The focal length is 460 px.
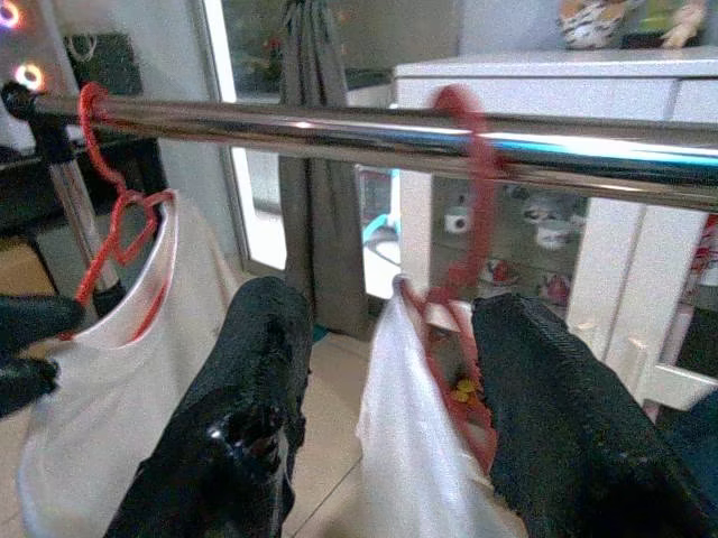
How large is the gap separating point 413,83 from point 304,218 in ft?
2.295

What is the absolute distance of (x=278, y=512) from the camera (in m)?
0.066

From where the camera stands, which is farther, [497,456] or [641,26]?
[641,26]

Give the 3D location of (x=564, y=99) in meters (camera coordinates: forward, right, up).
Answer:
(0.575, 0.260, 0.209)

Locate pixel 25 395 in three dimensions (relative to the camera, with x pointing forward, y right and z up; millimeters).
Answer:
(206, -153, -60)

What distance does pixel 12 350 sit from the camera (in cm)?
21.2

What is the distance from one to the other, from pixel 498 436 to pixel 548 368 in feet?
0.078

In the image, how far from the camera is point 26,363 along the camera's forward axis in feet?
0.683

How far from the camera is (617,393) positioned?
6.5 centimetres

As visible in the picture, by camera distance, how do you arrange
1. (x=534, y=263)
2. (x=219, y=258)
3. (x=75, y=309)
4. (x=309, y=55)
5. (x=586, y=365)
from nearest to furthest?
1. (x=586, y=365)
2. (x=75, y=309)
3. (x=219, y=258)
4. (x=534, y=263)
5. (x=309, y=55)

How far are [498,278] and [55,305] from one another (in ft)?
2.598

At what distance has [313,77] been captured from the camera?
1189mm

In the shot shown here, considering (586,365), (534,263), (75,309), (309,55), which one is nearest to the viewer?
(586,365)

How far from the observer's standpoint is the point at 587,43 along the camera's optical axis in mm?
893

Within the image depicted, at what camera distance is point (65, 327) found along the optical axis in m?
0.235

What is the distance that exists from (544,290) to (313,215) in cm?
70.2

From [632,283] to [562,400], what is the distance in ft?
2.146

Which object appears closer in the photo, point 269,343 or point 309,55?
point 269,343

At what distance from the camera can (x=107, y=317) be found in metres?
0.382

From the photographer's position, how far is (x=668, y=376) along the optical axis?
650 millimetres

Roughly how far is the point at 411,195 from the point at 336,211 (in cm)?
51.9

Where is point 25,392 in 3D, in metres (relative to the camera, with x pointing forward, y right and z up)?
(0.206, -0.153, -0.059)

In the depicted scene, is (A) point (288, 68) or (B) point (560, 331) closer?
(B) point (560, 331)
